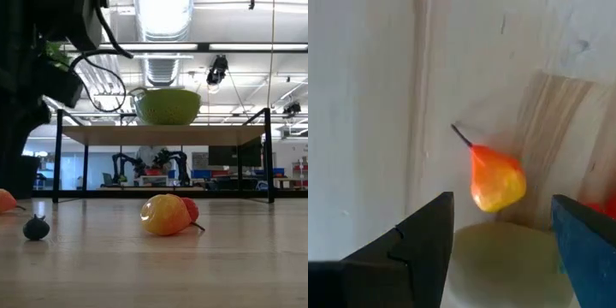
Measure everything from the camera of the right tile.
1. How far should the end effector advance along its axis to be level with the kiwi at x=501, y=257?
approximately 0.010 m
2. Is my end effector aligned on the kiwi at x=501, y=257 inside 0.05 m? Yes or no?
yes
